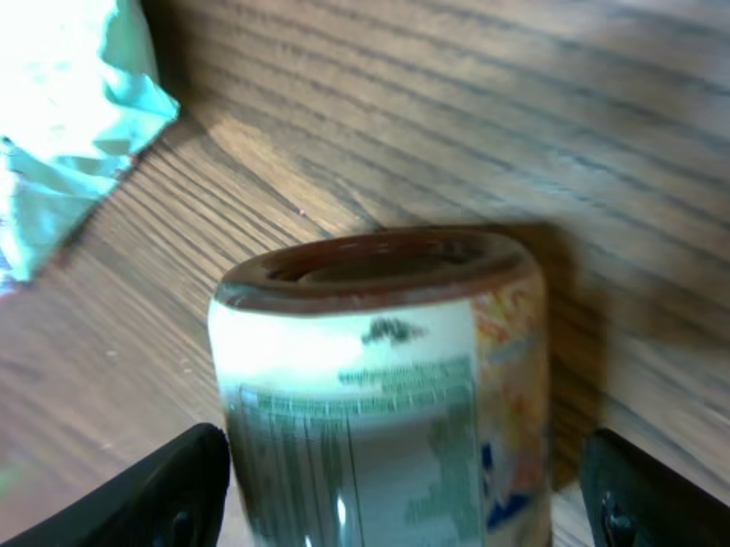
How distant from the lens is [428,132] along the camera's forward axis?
12.5cm

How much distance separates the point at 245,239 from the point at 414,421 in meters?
0.105

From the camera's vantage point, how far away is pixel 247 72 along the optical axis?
0.149m

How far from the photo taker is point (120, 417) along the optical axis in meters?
0.223

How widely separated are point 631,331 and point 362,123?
8.7cm

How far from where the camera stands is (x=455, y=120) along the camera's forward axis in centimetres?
12.1

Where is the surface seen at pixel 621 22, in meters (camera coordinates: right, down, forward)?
(0.054, -0.053, 0.099)

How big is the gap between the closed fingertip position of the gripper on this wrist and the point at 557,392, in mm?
51

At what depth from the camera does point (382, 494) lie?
3.04 inches

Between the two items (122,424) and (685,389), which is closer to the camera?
(685,389)

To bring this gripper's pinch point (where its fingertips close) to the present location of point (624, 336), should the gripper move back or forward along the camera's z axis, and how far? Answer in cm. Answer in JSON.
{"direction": "forward", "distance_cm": 1.8}

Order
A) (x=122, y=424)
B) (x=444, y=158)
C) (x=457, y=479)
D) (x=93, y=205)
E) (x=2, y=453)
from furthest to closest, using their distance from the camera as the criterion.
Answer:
(x=2, y=453) → (x=122, y=424) → (x=93, y=205) → (x=444, y=158) → (x=457, y=479)

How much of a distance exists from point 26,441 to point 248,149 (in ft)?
0.725

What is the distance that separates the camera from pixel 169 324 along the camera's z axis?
0.632ft

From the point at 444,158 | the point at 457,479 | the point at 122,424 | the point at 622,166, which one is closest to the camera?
the point at 457,479

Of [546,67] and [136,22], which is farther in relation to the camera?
[136,22]

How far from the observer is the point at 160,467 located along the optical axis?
0.076 m

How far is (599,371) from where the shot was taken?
0.117 m

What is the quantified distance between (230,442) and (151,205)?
118 mm

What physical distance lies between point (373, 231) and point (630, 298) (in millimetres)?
69

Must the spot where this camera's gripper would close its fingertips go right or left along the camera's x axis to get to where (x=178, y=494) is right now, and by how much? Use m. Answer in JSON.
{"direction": "left", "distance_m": 0.037}

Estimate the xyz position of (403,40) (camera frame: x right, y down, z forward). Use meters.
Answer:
(0.010, -0.059, 0.123)

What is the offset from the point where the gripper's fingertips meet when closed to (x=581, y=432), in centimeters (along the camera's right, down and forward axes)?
(4.8, 0.7, 2.8)

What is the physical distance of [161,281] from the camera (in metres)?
0.189

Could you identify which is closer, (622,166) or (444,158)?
(622,166)

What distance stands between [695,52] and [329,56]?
8.8 centimetres

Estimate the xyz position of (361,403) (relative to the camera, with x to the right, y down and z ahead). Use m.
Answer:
(0.000, 0.020, 0.076)
